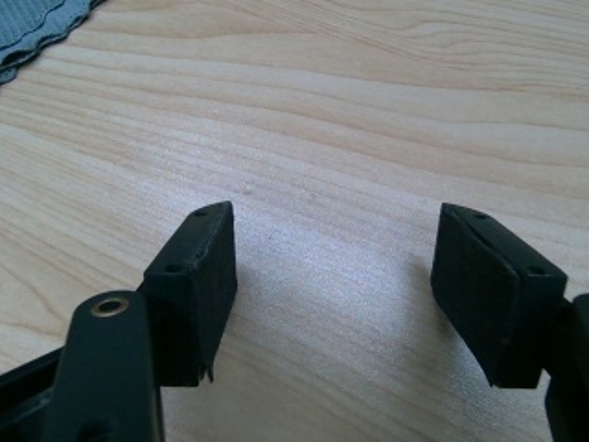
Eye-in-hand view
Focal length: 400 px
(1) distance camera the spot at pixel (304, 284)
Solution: ~10.7 cm
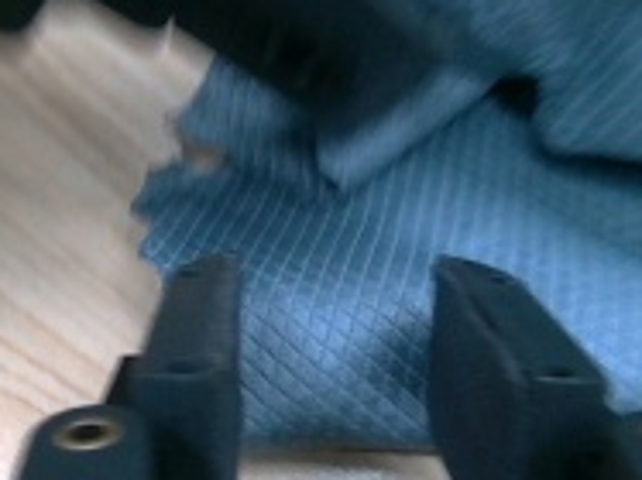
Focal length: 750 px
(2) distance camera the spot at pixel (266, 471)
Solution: ~10.7 cm
